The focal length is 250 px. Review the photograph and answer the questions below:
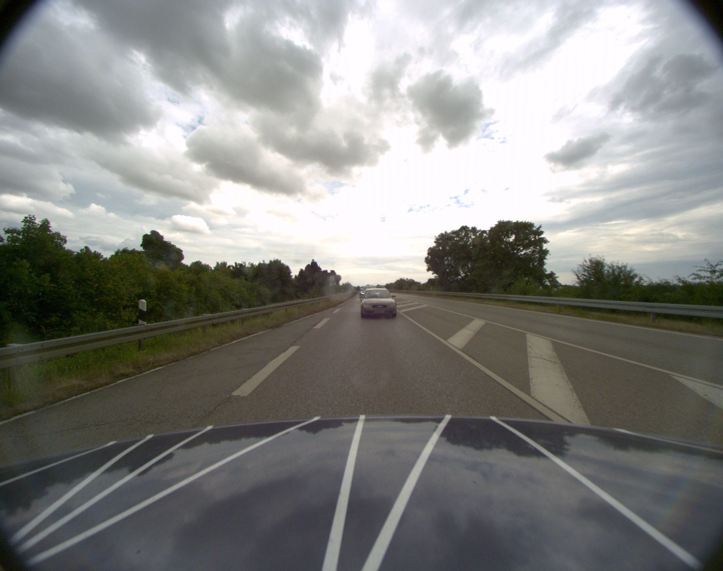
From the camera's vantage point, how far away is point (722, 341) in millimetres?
6461

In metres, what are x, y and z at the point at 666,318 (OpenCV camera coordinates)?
(11.74, 1.18, 9.82)

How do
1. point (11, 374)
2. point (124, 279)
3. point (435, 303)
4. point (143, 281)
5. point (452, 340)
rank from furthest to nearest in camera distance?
point (435, 303) → point (143, 281) → point (124, 279) → point (452, 340) → point (11, 374)

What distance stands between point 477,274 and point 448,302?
7.19 metres

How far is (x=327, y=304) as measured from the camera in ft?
63.5

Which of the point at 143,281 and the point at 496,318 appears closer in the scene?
the point at 496,318

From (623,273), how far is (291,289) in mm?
55444

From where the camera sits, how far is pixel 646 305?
10.6 m

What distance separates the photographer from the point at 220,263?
69055 mm

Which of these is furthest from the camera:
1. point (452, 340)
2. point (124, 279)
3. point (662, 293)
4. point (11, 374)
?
point (124, 279)

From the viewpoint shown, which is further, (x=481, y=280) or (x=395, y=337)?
(x=481, y=280)

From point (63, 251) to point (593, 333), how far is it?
23024 mm

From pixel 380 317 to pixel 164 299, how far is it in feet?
44.6

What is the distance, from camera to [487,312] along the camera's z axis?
14302 mm

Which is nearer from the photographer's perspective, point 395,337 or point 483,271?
point 395,337

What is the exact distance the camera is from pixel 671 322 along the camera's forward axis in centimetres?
948

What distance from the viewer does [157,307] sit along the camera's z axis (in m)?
15.6

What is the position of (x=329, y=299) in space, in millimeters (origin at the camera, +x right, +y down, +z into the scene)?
(-3104, 1017, 23654)

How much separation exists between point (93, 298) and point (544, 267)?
3579 cm

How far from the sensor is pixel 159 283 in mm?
16372

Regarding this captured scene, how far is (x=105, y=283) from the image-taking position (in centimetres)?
1295

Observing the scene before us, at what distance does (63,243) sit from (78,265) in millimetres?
1247

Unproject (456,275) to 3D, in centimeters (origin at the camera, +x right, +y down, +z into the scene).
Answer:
(1261, -173, 3437)
